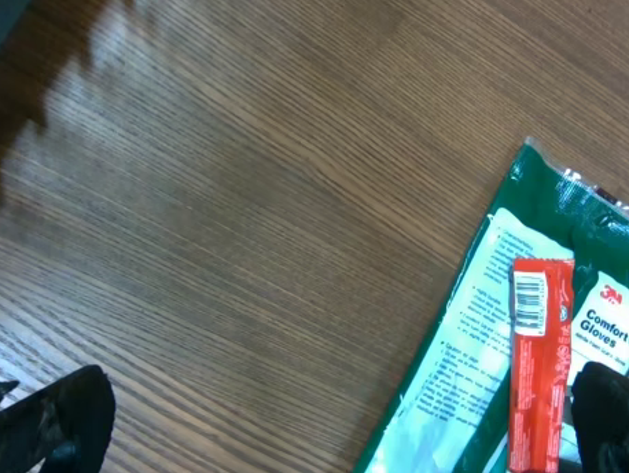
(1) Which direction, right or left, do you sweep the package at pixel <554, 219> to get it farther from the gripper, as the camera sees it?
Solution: right
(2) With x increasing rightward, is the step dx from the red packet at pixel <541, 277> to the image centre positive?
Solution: no
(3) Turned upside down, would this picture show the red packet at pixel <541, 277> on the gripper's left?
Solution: yes
